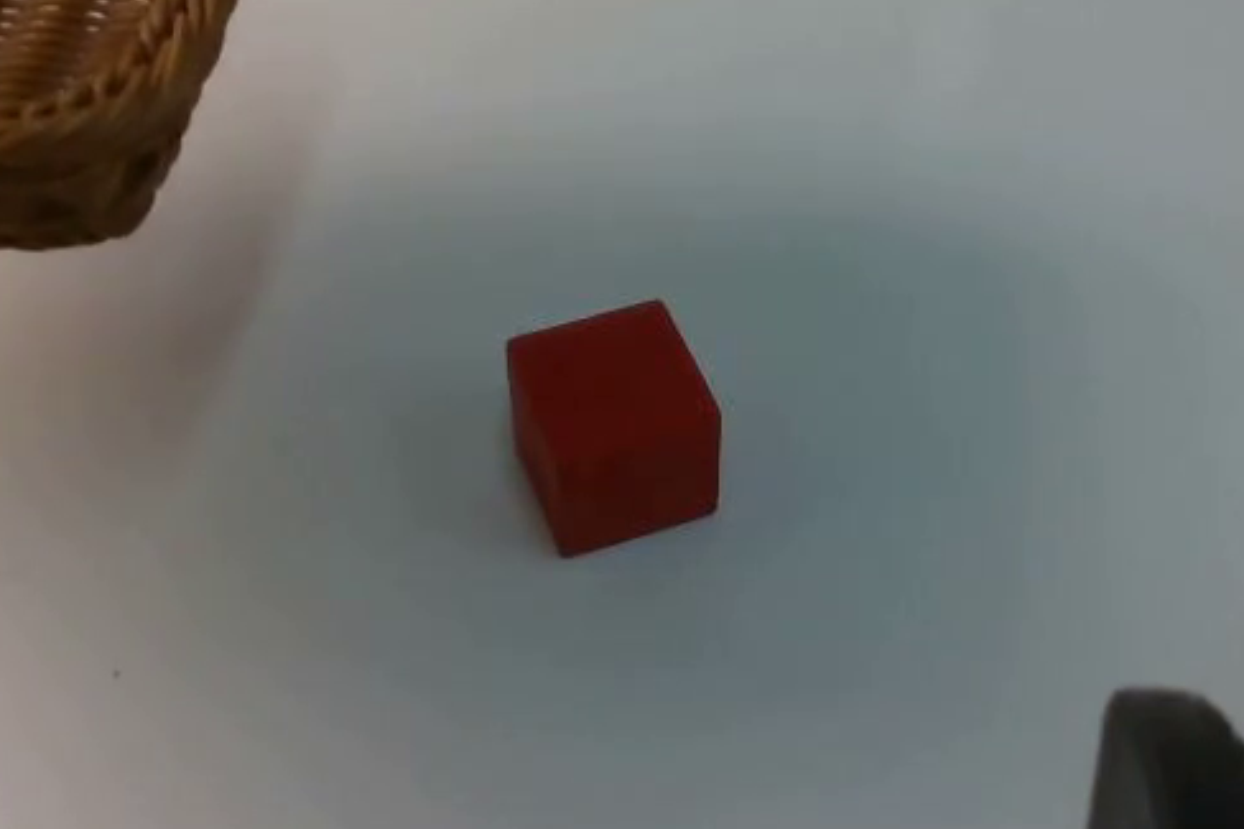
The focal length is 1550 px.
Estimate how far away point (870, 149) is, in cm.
58.8
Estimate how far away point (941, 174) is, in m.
0.578
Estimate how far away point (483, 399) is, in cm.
50.4
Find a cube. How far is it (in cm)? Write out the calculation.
Location: (615, 424)
Edge pixels: (585, 319), (647, 534)
Size in the image = √((647 − 585)² + (534 − 319)²) = 224 px
True size ≈ 6.7 cm
Distance from the camera = focal length × true size ÷ size in the image = 1550 × 6.7 ÷ 224 = 46.4 cm
